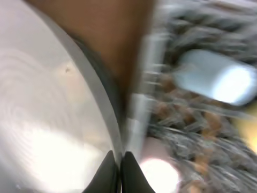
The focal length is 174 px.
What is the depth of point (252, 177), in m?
0.340
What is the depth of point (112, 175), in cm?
6.8
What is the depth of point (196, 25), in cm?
30.3
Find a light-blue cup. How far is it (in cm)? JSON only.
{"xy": [217, 80], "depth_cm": 24.1}
